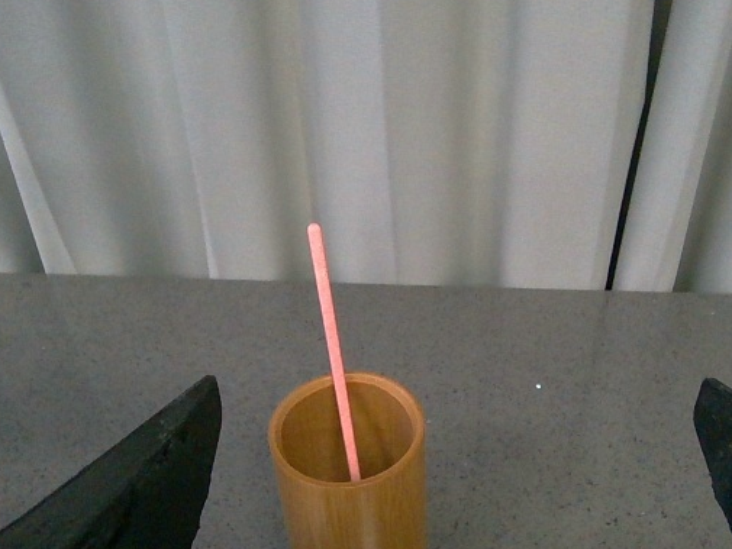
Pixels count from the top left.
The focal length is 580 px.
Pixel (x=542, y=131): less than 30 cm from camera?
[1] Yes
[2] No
[2] No

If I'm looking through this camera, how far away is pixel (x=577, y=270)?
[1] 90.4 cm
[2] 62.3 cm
[2] 62.3 cm

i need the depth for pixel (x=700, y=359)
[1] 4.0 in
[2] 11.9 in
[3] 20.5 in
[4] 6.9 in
[3] 20.5 in

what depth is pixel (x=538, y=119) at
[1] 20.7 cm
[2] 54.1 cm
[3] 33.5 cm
[2] 54.1 cm

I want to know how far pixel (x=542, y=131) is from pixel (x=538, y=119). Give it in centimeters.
1.3 cm.

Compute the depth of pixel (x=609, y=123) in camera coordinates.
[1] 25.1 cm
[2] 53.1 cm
[2] 53.1 cm

